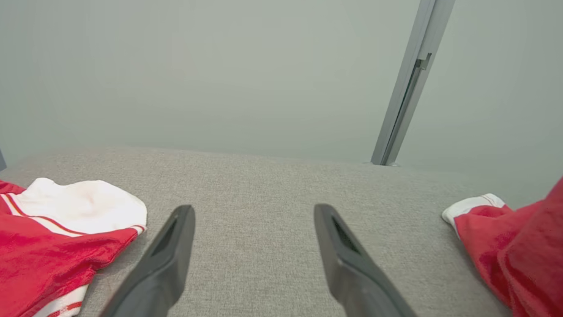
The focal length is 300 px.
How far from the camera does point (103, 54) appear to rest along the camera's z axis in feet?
2.069

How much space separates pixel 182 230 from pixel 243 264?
0.517 ft

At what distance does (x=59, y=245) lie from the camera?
18.7 cm

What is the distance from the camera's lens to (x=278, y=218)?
291 millimetres

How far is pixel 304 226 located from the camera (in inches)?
11.19

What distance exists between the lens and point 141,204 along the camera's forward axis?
0.276m

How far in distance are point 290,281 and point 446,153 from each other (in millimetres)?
706

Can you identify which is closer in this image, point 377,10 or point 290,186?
point 290,186

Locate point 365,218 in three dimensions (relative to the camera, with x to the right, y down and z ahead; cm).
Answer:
(8.5, 6.2, 30.8)

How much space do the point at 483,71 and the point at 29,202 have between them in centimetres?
83.9

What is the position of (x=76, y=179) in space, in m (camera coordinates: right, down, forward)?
(-0.235, 0.023, 0.327)

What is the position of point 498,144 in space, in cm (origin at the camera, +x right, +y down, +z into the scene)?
(53.9, -3.4, 77.7)

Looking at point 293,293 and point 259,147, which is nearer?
point 293,293

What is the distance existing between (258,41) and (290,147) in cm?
24.6

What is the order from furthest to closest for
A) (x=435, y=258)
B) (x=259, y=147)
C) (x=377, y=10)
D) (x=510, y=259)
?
(x=259, y=147) → (x=377, y=10) → (x=435, y=258) → (x=510, y=259)

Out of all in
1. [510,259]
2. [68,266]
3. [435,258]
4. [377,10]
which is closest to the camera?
[68,266]

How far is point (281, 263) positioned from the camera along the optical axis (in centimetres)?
23.7

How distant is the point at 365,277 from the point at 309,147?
68.5 centimetres

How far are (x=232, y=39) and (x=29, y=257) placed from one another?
0.557m

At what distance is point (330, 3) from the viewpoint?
620 mm

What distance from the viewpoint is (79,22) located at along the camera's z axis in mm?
601

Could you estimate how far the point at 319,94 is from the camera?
0.696 m

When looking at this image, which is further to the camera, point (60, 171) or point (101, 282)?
point (60, 171)
